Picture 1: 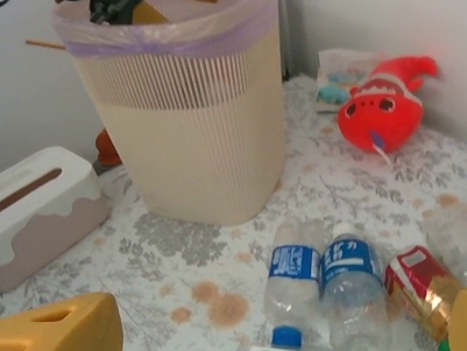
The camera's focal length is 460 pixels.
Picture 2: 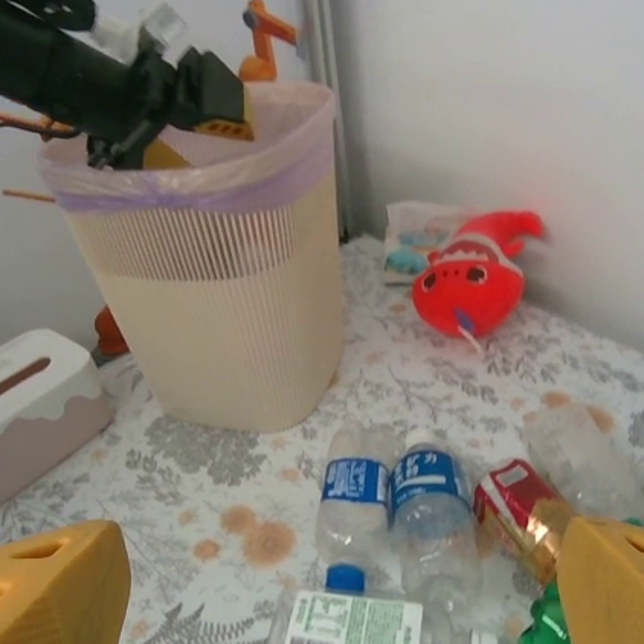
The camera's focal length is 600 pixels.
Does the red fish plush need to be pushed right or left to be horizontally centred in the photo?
left
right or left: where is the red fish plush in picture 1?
right
